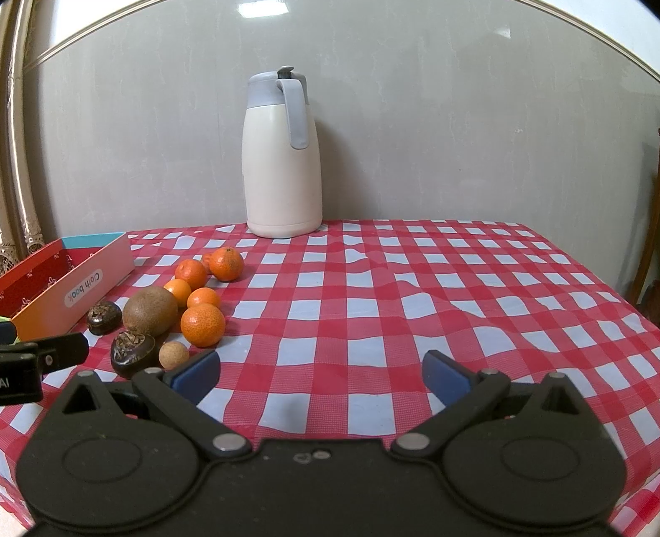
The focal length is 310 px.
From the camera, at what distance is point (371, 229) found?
1.674ft

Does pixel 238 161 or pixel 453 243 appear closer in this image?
pixel 453 243

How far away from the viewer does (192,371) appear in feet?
0.321

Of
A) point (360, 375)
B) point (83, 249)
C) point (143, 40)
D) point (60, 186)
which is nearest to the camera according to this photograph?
point (360, 375)

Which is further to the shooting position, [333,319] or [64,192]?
[64,192]

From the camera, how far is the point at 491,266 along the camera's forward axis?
377 millimetres

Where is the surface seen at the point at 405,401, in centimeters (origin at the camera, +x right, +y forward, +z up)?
(5.1, 19.1, -8.8)

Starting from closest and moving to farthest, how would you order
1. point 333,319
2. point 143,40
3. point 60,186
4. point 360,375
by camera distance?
point 360,375, point 333,319, point 143,40, point 60,186

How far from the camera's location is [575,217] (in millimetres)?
577

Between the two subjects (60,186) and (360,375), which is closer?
(360,375)

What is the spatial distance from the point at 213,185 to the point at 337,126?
266 mm

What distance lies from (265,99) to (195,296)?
300 mm

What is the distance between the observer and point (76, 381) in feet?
0.207

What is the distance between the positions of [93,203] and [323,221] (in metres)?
0.568

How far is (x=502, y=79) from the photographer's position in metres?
0.471

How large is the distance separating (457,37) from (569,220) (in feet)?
1.588

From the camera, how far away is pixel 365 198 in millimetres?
586

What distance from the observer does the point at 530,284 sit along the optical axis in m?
0.326

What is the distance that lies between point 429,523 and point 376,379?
0.182 metres

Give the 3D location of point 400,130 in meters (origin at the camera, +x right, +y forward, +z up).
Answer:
(0.132, 0.530, 0.256)

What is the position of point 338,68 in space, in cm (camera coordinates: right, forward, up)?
(1.7, 48.4, 36.4)

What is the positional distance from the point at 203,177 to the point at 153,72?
0.882 ft

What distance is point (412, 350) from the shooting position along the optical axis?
236 mm
